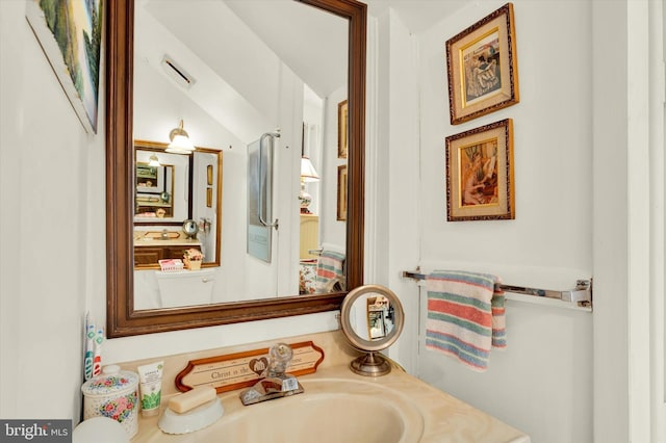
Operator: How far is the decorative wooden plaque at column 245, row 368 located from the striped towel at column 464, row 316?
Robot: 61.9cm
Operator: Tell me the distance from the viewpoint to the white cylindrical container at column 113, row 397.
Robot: 91.4cm
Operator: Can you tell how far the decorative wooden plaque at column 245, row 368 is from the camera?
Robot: 120.3cm
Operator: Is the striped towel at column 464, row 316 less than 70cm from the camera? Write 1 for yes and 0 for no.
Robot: 0
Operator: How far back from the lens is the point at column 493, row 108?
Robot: 120.9cm
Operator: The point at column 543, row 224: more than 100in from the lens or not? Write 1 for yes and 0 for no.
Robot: 0
